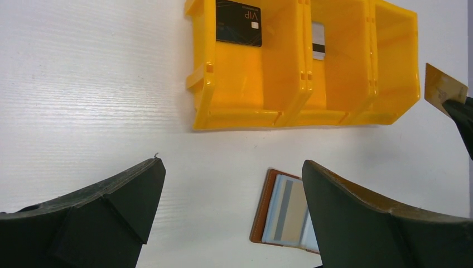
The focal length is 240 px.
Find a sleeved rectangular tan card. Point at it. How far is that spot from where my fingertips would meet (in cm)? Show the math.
Where the fingertips would meet: at (232, 163), depth ≈ 14.9 cm
Sleeved rectangular tan card: at (444, 89), depth ≈ 29.0 cm
Forward = object depth - fingertip depth = 29.0 - 14.9 = 14.1 cm
Right of the fingertips ≈ 25.3 cm
Down from the fingertips ≈ -7.4 cm
Total distance = √(forward² + right² + down²) = √(14.1² + 25.3² + (-7.4)²) = 29.9 cm
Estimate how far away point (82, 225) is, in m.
0.07
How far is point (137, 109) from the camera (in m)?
0.27
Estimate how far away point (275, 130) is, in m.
0.35
